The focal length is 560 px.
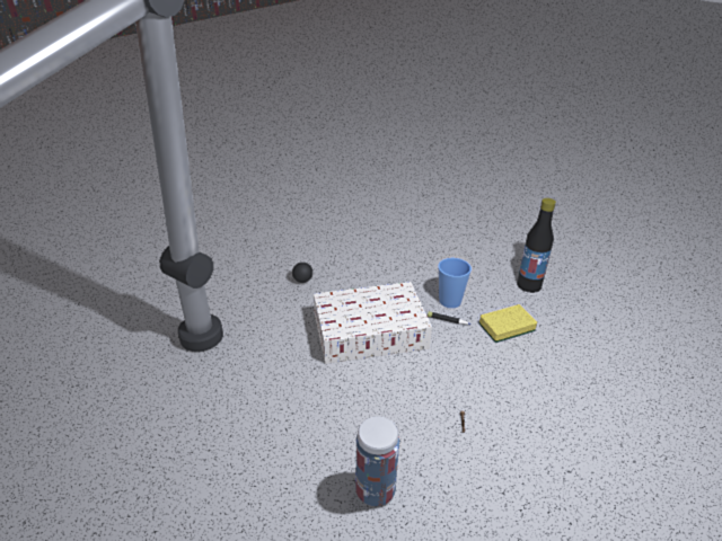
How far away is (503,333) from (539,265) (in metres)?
0.21

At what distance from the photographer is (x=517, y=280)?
1364 millimetres

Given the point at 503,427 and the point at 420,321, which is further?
the point at 420,321

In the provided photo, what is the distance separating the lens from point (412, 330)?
113.9 cm

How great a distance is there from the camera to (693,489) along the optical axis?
921 mm

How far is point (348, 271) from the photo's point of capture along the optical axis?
1.40 metres

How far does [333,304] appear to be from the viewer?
3.924ft

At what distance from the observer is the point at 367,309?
3.889 feet

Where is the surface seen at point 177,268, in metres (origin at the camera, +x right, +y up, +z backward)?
(-0.342, 0.003, -1.051)

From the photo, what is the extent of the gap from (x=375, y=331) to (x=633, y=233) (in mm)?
872

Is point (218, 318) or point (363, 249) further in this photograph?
point (363, 249)

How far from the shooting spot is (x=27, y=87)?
70.7 cm

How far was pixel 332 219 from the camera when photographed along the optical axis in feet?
5.26

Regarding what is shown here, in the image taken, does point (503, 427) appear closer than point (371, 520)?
No

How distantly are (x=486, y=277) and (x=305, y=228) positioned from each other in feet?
1.69

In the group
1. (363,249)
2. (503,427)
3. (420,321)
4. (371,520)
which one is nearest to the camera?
(371,520)

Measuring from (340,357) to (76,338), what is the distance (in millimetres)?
565

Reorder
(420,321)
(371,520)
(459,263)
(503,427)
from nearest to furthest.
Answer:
(371,520) → (503,427) → (420,321) → (459,263)

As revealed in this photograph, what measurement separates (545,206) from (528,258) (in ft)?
0.44

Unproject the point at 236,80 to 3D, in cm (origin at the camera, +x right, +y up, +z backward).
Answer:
(-57.6, 87.8, -260.3)

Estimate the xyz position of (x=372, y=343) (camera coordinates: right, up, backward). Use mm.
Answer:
(24, -147, -1136)

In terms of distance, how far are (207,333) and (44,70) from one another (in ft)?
1.95

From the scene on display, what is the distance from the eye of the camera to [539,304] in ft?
4.27
